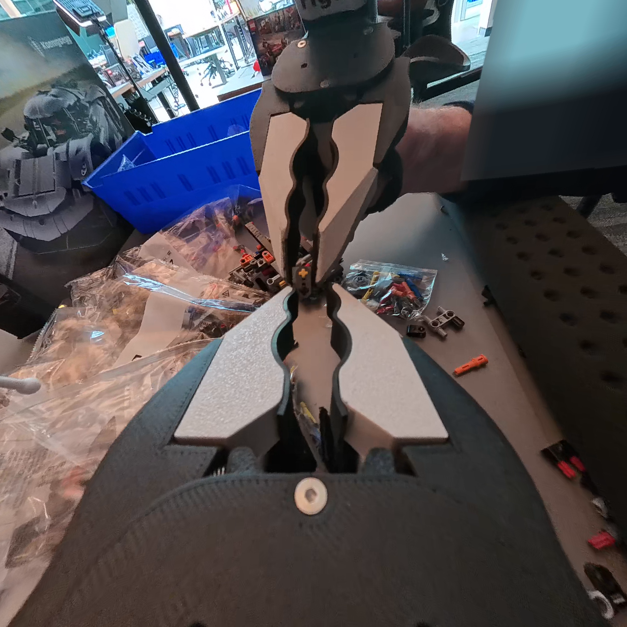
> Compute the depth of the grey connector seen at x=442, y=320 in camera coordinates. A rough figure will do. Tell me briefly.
Around 22 centimetres.
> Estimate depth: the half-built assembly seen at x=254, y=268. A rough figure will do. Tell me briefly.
About 29 centimetres from the camera.
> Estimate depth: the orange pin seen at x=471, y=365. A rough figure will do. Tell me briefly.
About 19 centimetres from the camera.
